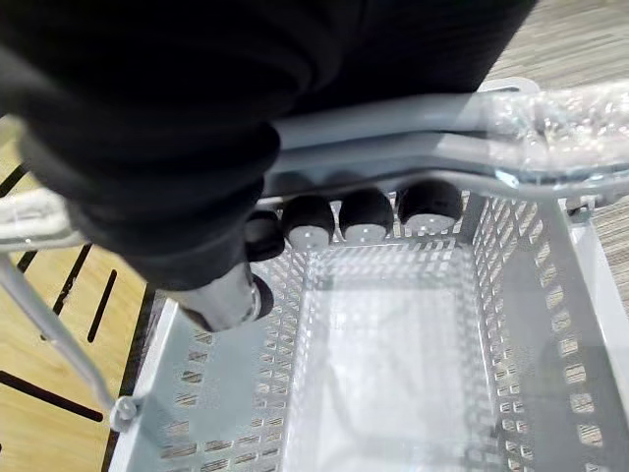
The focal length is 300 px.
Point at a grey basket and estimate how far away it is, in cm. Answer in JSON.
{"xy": [448, 351], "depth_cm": 33.1}
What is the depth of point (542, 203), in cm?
17.4
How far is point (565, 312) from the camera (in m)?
0.15
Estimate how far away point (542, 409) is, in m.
0.18
